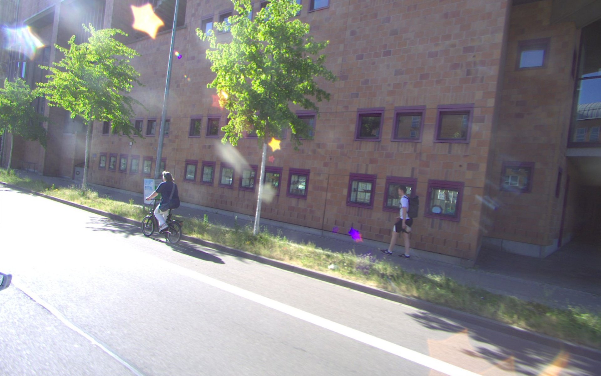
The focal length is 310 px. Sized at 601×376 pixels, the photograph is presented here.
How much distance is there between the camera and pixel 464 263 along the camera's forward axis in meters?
8.04

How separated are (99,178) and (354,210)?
16852 mm

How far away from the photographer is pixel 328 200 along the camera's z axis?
1030cm

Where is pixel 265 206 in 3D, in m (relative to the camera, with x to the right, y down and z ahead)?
(-1.37, 0.37, 11.71)

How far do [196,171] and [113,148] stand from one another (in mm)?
7741

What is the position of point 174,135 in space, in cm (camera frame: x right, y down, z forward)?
(-620, -283, 1501)

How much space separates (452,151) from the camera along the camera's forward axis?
27.3 ft

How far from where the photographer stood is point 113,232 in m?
7.96

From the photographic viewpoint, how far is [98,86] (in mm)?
13500

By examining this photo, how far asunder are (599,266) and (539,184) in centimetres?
291

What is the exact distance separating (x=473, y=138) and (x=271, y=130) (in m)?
5.51

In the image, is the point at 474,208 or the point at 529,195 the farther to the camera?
the point at 529,195

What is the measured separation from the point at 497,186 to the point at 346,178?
5.44 metres

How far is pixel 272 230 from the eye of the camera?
410 inches

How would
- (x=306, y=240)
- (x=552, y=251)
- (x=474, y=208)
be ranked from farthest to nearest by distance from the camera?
(x=552, y=251)
(x=306, y=240)
(x=474, y=208)

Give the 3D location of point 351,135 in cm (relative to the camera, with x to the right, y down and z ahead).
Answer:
(161, -188, 993)

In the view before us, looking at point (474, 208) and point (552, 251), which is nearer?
point (474, 208)

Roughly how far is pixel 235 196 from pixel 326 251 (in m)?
6.06

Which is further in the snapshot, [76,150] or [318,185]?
[76,150]

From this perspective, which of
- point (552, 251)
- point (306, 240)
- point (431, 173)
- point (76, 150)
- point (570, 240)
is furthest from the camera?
point (76, 150)

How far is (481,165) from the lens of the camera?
312 inches

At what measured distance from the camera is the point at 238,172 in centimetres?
1256

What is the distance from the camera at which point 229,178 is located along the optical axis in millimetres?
13481
